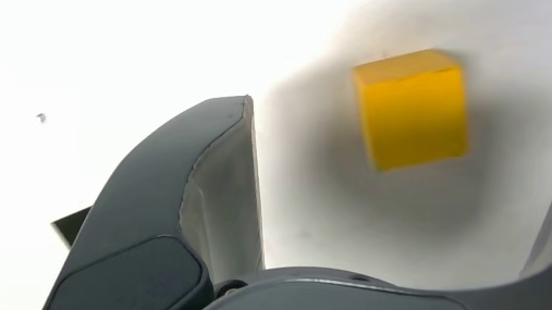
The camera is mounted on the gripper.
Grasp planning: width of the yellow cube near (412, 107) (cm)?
around 4.4 centimeters
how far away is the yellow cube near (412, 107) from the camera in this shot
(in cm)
around 17.9 centimeters
